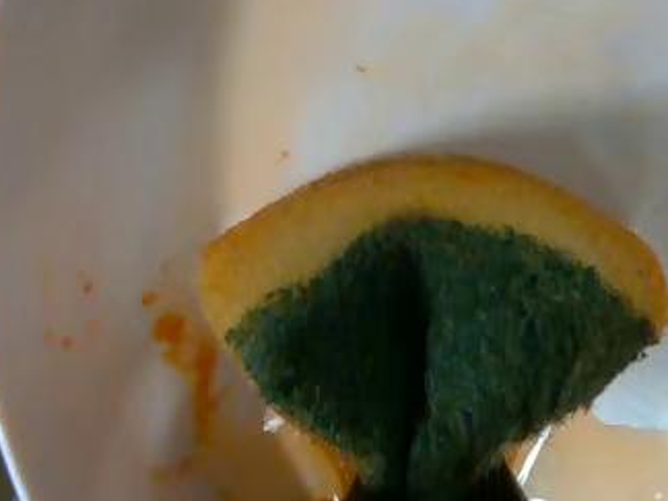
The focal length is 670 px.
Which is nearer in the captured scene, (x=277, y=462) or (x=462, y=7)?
(x=462, y=7)

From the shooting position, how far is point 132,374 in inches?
3.68

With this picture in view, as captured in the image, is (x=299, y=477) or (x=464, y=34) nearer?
(x=464, y=34)

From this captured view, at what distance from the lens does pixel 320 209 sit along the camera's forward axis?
0.09 metres

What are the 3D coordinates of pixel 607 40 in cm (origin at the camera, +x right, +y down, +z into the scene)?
(3.3, -2.5, 7.5)

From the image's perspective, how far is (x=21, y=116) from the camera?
0.08 meters

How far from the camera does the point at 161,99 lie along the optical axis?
0.273ft

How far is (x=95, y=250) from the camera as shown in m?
0.09

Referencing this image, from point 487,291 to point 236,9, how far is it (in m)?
0.04

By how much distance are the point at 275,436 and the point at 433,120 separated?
0.165 feet

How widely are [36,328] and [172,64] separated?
0.118ft

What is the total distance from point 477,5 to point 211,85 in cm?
3.3

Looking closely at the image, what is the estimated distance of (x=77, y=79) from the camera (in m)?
0.08

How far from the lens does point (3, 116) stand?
79mm

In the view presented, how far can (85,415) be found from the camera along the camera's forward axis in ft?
0.30

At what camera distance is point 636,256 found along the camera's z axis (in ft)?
0.26

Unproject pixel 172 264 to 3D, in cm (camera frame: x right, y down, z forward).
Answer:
(-2.0, 0.2, 9.1)

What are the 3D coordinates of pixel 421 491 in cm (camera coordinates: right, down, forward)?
(1.0, 2.6, 7.3)

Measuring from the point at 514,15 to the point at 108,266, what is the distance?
2.30 inches

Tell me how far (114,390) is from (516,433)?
2.06 inches
